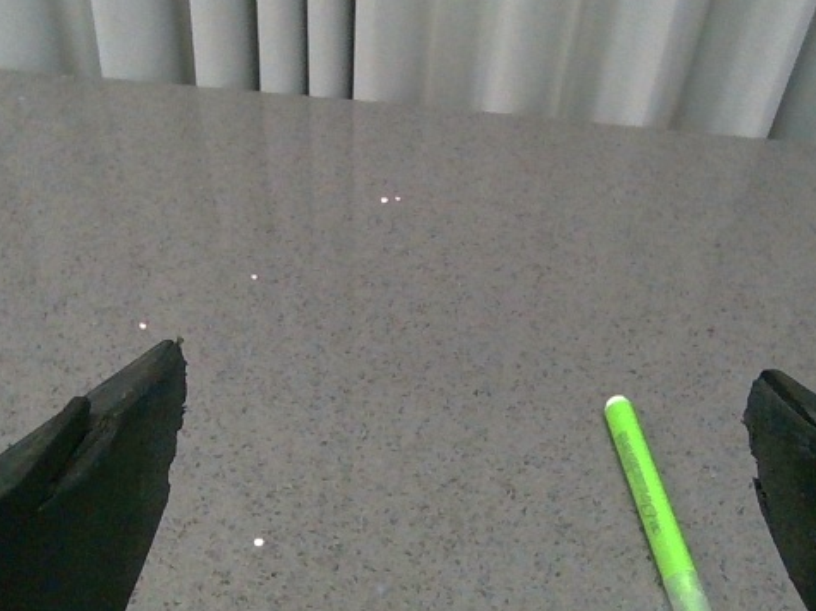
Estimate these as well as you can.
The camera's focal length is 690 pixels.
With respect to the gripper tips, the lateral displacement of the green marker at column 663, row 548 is 10.9 centimetres right.
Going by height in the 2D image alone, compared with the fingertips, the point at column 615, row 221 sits higher.
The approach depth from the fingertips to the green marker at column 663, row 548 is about 11.4 centimetres.
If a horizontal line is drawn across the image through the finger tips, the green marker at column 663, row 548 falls below it.
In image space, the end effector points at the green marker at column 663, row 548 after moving down.
